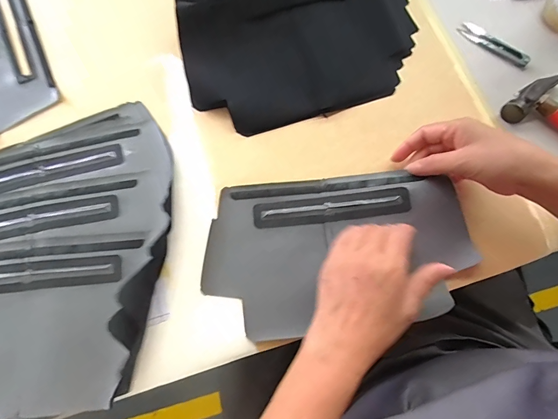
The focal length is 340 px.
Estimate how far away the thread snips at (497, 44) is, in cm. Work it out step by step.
Endpoints: (460, 25), (526, 65)
Physical size: about 11.1 cm
Apparent size = sqrt((526 - 460)^2 + (65 - 25)^2) = 77 px
Depth = focal length * physical size / apparent size = 340 * 11.1 / 77 = 49.0 cm
